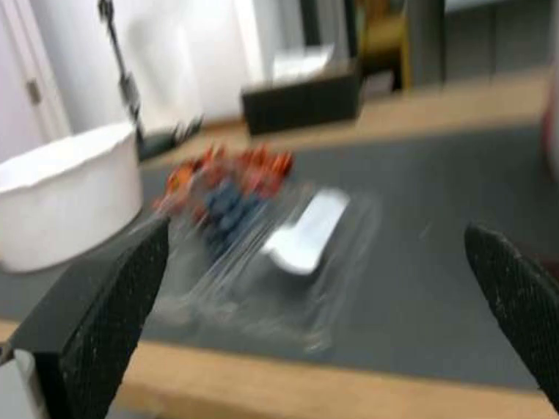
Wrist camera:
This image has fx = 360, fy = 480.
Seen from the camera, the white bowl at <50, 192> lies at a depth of 41.9 centimetres.
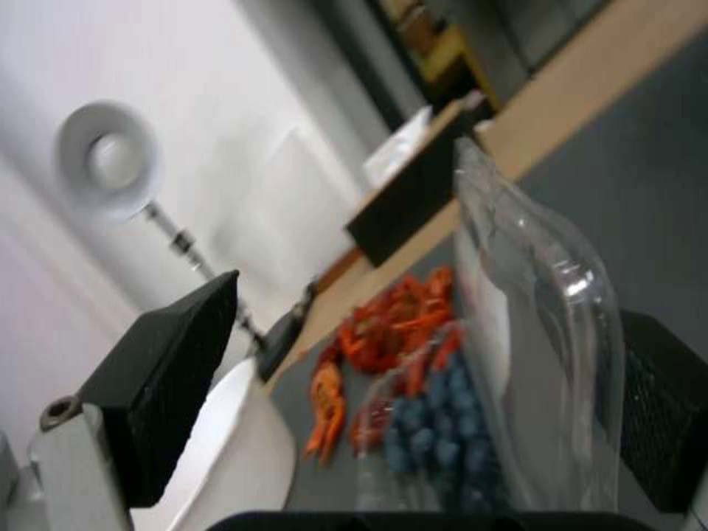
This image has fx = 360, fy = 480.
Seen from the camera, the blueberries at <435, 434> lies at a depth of 24.2 centimetres.
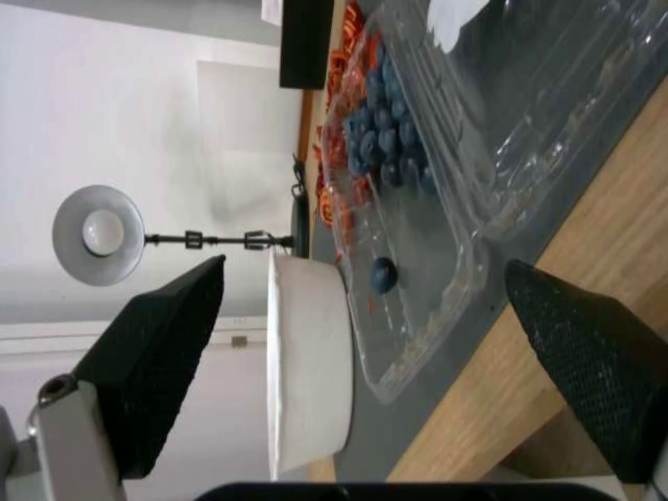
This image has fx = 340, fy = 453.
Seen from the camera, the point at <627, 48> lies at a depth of 10.7 centimetres.
